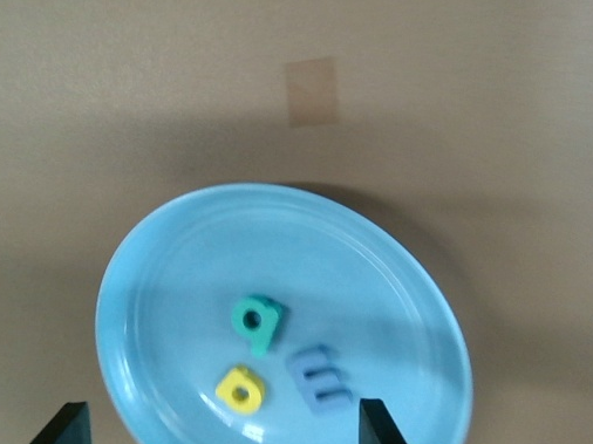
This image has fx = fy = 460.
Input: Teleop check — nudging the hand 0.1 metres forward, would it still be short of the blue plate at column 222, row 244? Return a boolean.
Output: False
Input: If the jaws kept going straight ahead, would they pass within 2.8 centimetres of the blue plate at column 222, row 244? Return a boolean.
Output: False
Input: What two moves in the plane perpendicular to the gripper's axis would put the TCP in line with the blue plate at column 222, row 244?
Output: 0.007 metres to the left; 0.052 metres up
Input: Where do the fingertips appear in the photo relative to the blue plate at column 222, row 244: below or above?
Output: Below
